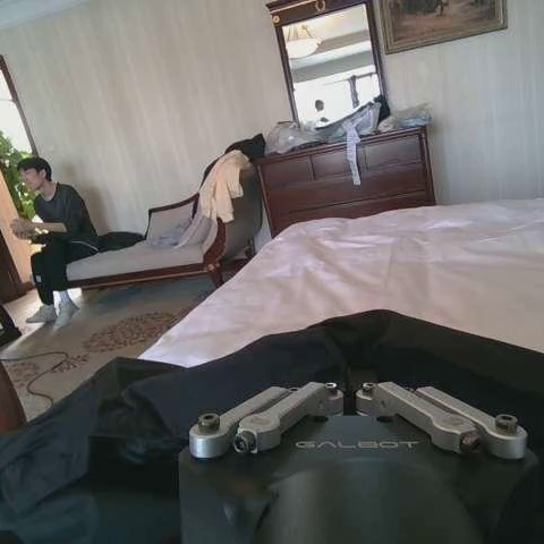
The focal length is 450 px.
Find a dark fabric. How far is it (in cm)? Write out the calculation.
Location: (49, 263)
Edges: (36, 287), (74, 241)
Apparent size = √((74 − 36)² + (287 − 241)²) = 60 px
True size ≈ 43.9 cm
Distance = focal length × true size ÷ apparent size = 450 × 43.9 ÷ 60 = 329.2 cm
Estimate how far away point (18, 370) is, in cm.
256.0
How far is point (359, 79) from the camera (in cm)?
318.9
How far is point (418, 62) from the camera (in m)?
3.121
